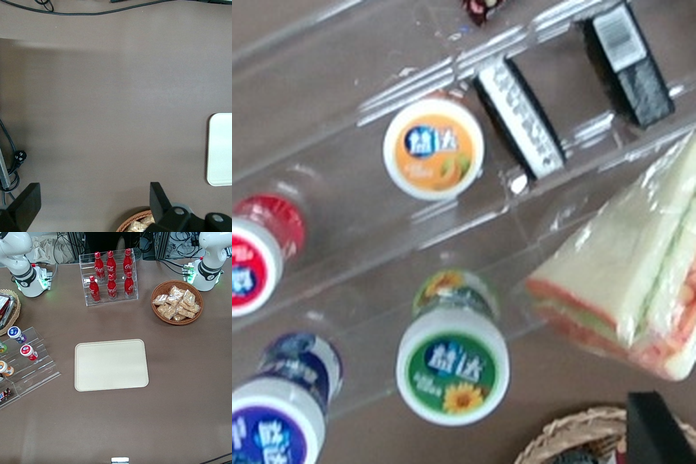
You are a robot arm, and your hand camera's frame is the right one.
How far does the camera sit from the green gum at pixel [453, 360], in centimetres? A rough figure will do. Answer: 34 centimetres.
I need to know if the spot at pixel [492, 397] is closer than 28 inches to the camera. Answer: Yep.
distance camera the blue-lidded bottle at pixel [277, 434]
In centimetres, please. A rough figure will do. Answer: 35 centimetres.
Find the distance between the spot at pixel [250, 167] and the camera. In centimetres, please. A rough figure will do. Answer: 55 centimetres.
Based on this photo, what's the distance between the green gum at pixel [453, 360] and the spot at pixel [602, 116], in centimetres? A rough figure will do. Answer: 27 centimetres.
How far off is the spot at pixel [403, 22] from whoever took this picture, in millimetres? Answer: 516 millimetres.
